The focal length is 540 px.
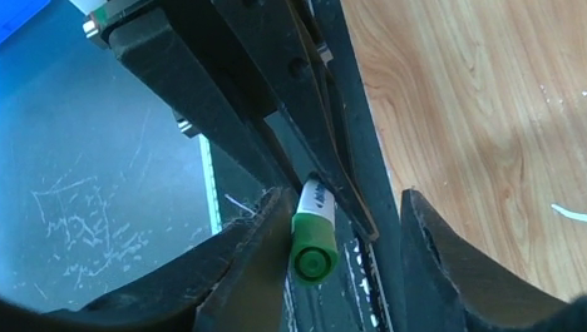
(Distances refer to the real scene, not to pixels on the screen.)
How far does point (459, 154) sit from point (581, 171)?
7.6 centimetres

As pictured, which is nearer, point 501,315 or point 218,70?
point 501,315

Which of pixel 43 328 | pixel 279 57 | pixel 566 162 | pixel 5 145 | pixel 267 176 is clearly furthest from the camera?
pixel 5 145

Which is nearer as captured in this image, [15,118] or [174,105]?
[174,105]

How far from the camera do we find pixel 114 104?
0.577m

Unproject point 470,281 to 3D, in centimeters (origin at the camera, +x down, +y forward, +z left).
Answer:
(1.8, 8.2, -2.7)

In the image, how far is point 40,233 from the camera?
608 millimetres

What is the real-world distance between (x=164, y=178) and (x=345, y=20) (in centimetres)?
21.6

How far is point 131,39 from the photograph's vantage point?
0.585ft

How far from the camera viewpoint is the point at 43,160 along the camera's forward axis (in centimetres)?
63.3

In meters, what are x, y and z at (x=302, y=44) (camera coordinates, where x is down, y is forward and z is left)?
(-0.044, 0.194, -0.004)

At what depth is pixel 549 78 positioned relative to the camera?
0.314 metres

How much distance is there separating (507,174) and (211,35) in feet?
0.690

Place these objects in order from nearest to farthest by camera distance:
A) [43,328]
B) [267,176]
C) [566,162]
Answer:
[43,328]
[267,176]
[566,162]

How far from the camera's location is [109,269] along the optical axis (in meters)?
0.528

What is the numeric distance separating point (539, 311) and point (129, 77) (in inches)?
21.75

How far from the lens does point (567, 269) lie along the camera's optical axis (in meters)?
0.291

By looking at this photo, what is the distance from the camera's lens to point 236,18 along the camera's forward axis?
180mm

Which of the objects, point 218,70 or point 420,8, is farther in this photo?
point 420,8

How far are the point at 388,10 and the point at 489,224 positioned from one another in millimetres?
179

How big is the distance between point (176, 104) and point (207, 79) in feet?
0.047

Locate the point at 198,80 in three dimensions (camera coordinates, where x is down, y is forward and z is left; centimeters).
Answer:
(-3.0, 19.2, 3.2)

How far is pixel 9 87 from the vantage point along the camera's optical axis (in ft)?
2.354
